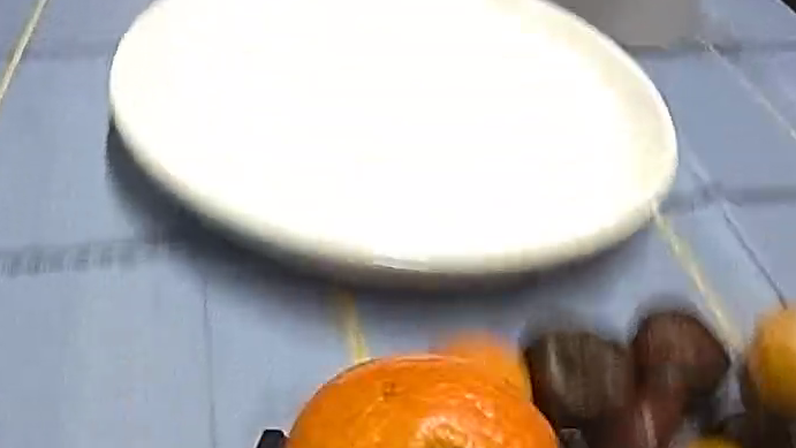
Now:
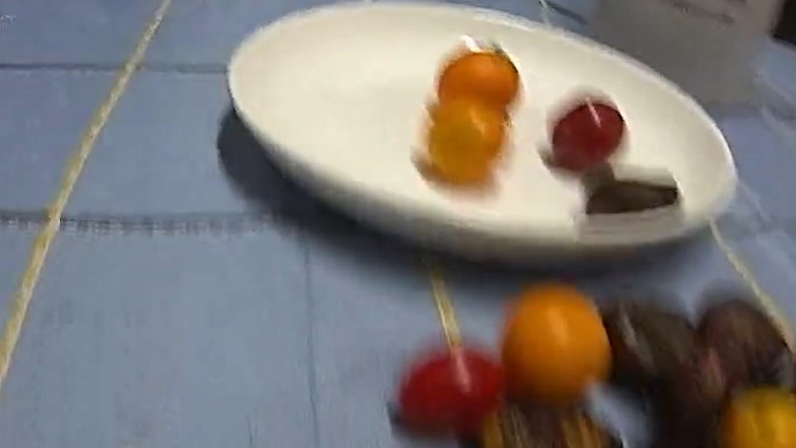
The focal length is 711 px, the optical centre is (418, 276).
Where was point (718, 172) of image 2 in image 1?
[659, 154]
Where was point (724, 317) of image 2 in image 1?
[660, 332]
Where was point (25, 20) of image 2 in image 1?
out of view
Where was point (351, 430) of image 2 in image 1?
out of view
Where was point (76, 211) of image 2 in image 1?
out of view
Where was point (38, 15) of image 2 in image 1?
out of view
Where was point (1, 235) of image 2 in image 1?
out of view
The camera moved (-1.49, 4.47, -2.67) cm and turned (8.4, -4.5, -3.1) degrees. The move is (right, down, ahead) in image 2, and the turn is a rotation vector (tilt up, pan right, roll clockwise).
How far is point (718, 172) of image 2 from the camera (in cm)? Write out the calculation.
Match in image 1: (659, 154)
Lens distortion: too large to triangulate
Estimated depth ≈ 32.8 cm
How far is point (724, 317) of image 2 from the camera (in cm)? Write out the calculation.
Match in image 1: (660, 332)
Lens distortion: too large to triangulate
Estimated depth ≈ 25.6 cm
